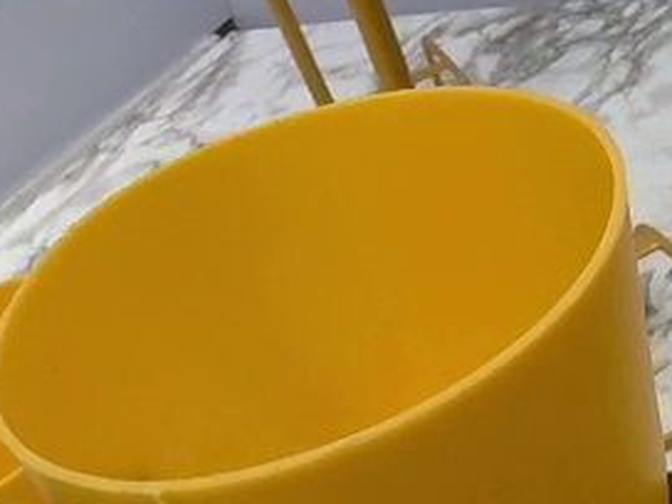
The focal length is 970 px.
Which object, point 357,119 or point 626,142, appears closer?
point 357,119

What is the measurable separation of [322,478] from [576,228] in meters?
0.062

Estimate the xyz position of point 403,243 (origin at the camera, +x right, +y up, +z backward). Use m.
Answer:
(0.011, 0.001, -0.156)

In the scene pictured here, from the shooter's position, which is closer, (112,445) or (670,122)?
(112,445)

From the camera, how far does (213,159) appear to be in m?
0.154

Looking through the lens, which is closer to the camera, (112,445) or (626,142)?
(112,445)

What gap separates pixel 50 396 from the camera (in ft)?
0.416

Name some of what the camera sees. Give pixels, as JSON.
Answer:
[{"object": "yellow wine glass", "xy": [364, 443]}]

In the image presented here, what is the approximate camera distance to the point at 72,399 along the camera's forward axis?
13.2cm

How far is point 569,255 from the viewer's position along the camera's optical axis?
0.437 ft

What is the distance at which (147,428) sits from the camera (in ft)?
0.473

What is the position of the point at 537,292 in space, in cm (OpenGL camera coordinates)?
(3.0, -0.6, -14.3)

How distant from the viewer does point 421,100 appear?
0.146 m

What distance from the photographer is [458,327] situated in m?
0.157

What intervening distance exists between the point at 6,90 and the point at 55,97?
1.69 inches

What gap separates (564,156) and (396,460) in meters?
0.059

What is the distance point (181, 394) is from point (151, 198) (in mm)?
30

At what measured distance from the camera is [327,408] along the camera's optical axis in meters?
0.166
